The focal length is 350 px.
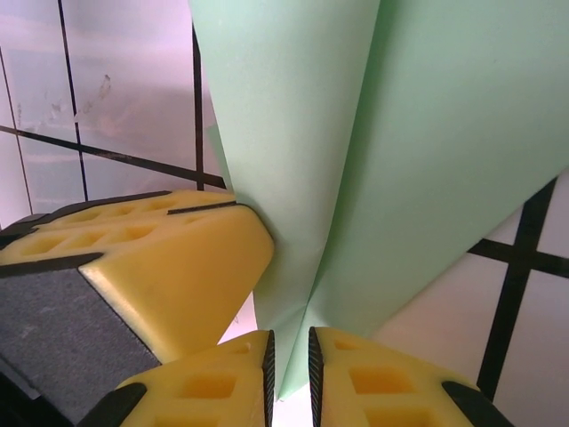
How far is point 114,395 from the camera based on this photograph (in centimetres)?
6.1

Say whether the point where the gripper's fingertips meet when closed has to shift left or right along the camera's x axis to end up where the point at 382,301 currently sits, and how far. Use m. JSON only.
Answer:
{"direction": "right", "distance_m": 0.024}

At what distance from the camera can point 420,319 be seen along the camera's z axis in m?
0.086

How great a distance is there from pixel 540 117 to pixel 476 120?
0.010m

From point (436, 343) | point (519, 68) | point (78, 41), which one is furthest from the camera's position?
point (78, 41)

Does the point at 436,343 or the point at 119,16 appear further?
the point at 119,16

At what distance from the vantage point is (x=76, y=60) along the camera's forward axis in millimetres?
167

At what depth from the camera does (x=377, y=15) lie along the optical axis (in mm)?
74

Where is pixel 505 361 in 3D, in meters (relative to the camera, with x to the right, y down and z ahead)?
(0.048, 0.032, 0.076)

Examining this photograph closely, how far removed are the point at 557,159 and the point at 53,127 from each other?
23.3 centimetres

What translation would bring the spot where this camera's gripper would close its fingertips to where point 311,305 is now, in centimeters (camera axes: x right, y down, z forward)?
(0.6, -0.8, 1.4)

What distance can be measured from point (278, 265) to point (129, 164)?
9.8 cm

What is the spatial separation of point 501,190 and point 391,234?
2.6cm

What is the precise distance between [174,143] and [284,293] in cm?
7.2

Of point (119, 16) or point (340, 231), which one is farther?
point (119, 16)

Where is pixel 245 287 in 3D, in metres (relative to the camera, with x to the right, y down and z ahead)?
(-0.009, 0.017, 0.086)

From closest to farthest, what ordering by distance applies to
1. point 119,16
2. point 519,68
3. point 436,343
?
point 519,68, point 436,343, point 119,16

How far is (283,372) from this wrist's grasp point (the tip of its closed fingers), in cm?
3.3

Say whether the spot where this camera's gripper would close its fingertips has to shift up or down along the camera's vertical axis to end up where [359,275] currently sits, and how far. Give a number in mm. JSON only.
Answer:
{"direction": "up", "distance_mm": 19}

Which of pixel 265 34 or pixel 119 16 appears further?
pixel 119 16

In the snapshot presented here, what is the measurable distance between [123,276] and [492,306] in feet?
0.255

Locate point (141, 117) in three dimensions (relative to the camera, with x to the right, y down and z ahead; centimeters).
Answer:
(-5.8, -4.1, 14.3)

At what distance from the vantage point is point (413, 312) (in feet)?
0.286

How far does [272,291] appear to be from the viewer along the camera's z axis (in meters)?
0.103

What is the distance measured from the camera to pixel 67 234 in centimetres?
8.9

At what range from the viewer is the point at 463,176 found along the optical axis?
0.073 metres

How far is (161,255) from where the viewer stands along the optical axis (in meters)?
0.074
